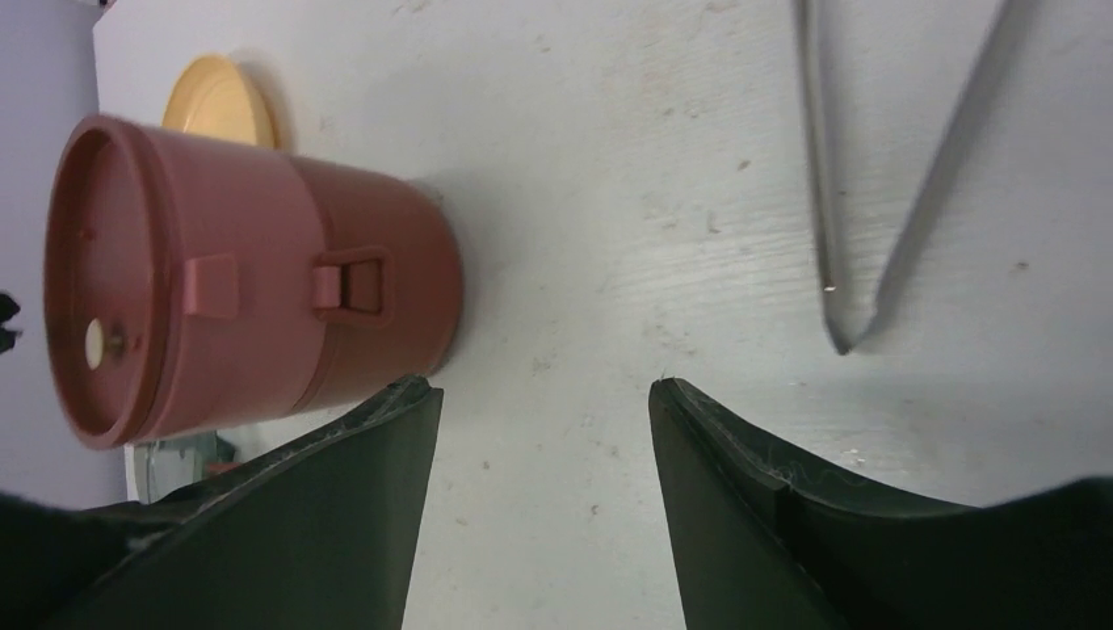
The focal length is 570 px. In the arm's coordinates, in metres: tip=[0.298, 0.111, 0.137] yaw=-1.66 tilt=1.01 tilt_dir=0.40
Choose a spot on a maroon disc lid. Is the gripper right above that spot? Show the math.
Maroon disc lid: pixel (105, 276)
Going straight down, the gripper lands at: (721, 349)
Gap right in the picture ≈ -0.230 m
Gap up in the picture ≈ 0.032 m
Picture right, in the arm's axes = (cos(yaw), sin(yaw)) = (cos(-1.66), sin(-1.66)) = (-0.089, -0.996)
Picture up, in the arm's axes = (-sin(yaw), cos(yaw)) = (0.996, -0.089)
Move = gap right × picture right + gap up × picture up = -0.230 × (-0.089, -0.996) + 0.032 × (0.996, -0.089) = (0.052, 0.226) m
Target = tip + move = (0.298, 0.111) + (0.052, 0.226) = (0.350, 0.337) m
Distance to move = √(0.052² + 0.226²) = 0.232 m
Lined up (within 0.02 m)? 0.232 ≥ 0.02, so no
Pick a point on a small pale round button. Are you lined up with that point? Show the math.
Small pale round button: pixel (95, 334)
Going straight down, the gripper lands at: (721, 349)
Gap right in the picture ≈ -0.216 m
Gap up in the picture ≈ 0.006 m
Picture right, in the arm's axes = (cos(yaw), sin(yaw)) = (cos(-1.66), sin(-1.66)) = (-0.089, -0.996)
Picture up, in the arm's axes = (-sin(yaw), cos(yaw)) = (0.996, -0.089)
Move = gap right × picture right + gap up × picture up = -0.216 × (-0.089, -0.996) + 0.006 × (0.996, -0.089) = (0.025, 0.215) m
Target = tip + move = (0.298, 0.111) + (0.025, 0.215) = (0.323, 0.326) m
Distance to move = √(0.025² + 0.215²) = 0.216 m
Lined up (within 0.02 m)? 0.216 ≥ 0.02, so no
